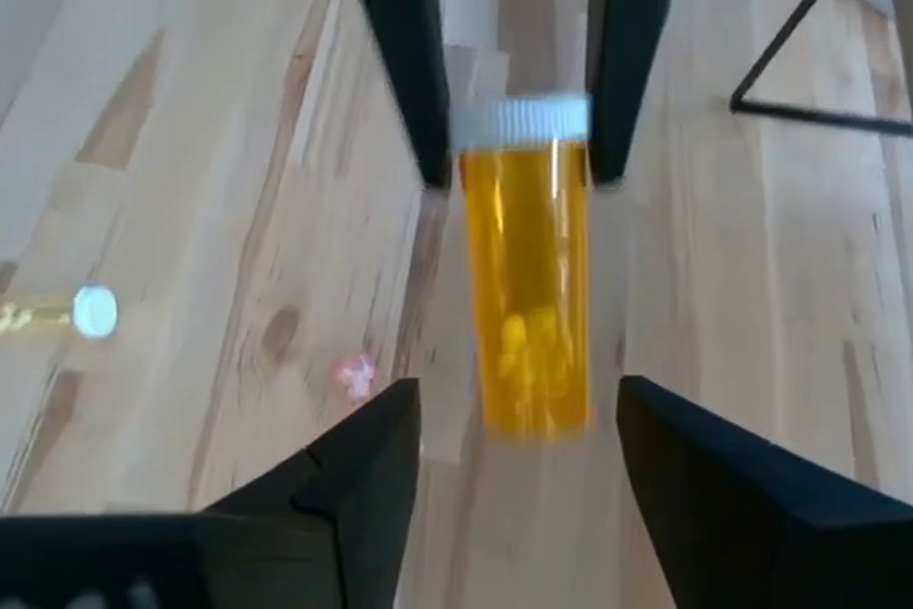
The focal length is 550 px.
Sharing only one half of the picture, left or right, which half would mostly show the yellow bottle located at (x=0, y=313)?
Left.
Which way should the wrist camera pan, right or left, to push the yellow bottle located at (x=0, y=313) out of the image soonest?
Right.
